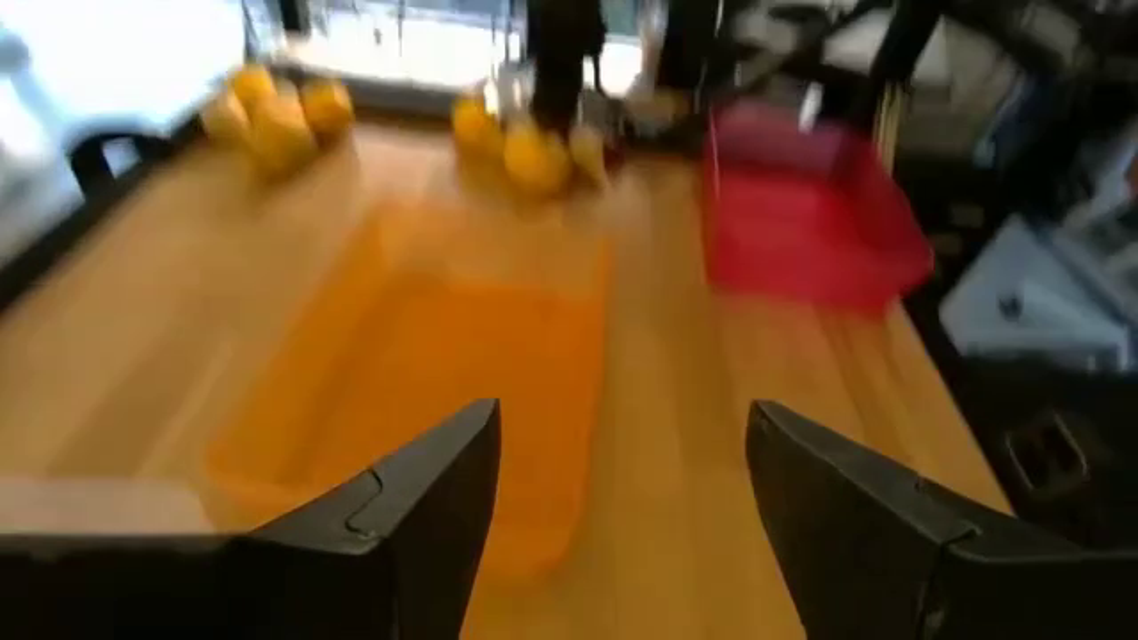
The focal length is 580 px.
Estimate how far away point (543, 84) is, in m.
0.629
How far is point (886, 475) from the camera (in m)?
0.074
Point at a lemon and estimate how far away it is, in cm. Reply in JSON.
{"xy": [539, 166], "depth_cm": 58.5}
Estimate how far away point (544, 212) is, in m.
0.567
